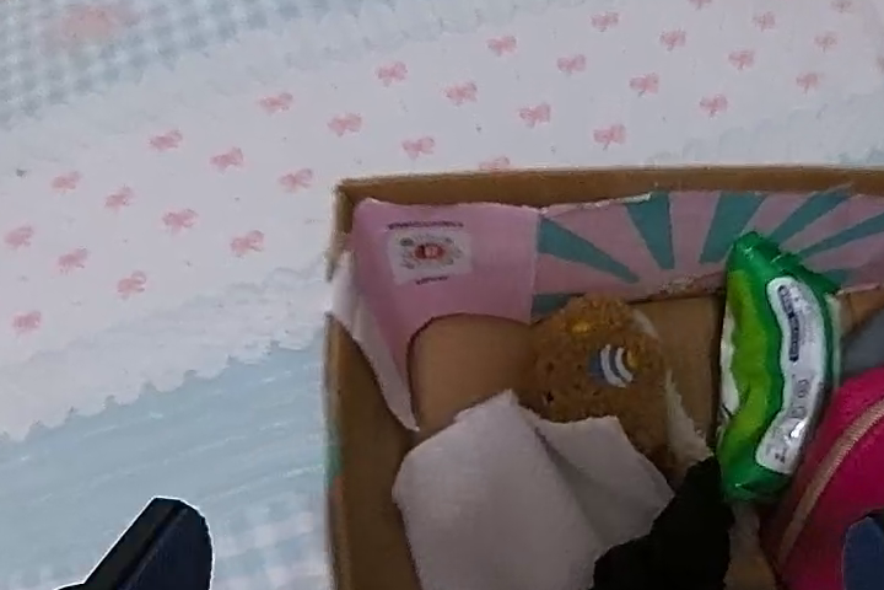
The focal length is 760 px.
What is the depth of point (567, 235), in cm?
27.6
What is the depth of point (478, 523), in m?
0.295
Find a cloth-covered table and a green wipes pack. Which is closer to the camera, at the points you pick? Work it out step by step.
Cloth-covered table: pixel (285, 33), depth ≈ 41.9 cm
Green wipes pack: pixel (776, 353), depth ≈ 26.4 cm
Comparison: 26.4 < 41.9
Answer: green wipes pack
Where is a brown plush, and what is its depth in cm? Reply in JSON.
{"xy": [604, 365], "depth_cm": 30.2}
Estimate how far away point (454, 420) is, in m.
0.321
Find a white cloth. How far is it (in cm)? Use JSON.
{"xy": [506, 513], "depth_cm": 29.7}
